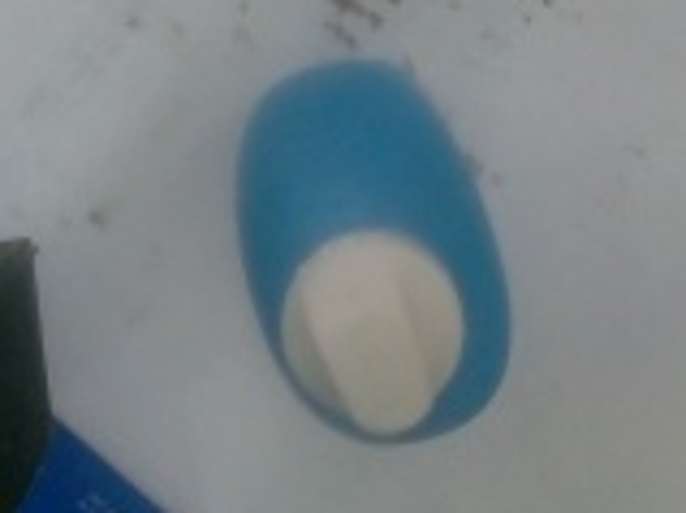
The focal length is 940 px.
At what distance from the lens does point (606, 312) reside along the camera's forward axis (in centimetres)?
35.6

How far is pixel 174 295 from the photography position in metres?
0.367

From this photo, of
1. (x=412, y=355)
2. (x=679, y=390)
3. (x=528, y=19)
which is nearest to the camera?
(x=412, y=355)

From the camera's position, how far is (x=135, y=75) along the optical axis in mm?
351

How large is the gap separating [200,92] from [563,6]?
0.137m

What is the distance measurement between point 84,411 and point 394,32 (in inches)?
7.64

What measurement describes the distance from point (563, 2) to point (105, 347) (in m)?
0.219

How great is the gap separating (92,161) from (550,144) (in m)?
0.173

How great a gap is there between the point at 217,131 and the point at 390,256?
0.655 ft

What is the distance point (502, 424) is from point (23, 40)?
0.236 meters

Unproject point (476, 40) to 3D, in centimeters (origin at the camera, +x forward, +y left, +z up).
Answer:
(34.0, -4.9, 7.9)

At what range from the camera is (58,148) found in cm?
35.9

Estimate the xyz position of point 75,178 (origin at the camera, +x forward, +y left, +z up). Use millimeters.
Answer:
(361, 104, 30)

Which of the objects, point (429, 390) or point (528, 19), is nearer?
point (429, 390)

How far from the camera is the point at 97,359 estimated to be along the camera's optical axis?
0.374 m

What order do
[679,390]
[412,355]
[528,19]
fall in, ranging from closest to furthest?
[412,355]
[528,19]
[679,390]

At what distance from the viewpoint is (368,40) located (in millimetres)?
343

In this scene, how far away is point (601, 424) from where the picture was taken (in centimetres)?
36.4

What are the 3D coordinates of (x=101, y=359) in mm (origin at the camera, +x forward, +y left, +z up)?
(374, 97, -41)

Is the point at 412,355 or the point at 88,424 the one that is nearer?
the point at 412,355

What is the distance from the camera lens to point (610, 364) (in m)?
0.360

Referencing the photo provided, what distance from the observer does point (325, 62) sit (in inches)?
13.59

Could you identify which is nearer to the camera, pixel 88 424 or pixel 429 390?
pixel 429 390
